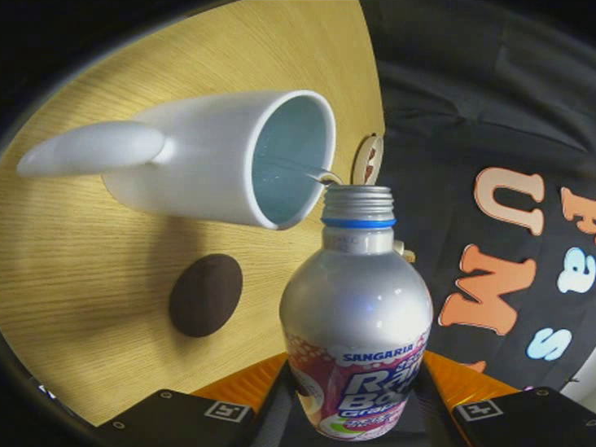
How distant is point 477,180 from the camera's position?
0.72 m

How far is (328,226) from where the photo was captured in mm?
104

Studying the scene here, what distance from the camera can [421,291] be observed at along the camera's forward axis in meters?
0.09

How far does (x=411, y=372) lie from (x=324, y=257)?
0.245 feet

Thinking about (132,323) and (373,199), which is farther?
(132,323)

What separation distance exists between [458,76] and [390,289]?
104.8 cm

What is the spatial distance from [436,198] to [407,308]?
31.62 inches

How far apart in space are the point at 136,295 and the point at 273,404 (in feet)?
0.45

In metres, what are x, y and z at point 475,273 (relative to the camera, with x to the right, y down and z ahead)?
(0.561, 0.171, 0.685)

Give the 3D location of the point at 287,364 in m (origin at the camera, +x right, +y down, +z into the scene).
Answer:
(-0.009, 0.086, 0.123)

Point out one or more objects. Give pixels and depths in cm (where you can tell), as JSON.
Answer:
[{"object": "wooden table", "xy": [64, 281]}, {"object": "black cloth wall", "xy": [511, 120]}, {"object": "silver bottle", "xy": [357, 314], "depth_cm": 8.5}, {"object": "white cup", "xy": [202, 155]}, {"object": "dark brown round coaster", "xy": [206, 295]}]

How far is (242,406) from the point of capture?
0.07m

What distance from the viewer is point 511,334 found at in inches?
23.26

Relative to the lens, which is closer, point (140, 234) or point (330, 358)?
point (330, 358)

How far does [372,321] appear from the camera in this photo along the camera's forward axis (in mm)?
83

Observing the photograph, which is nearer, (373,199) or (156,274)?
(373,199)

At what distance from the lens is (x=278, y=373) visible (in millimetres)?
111

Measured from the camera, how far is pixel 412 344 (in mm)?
86
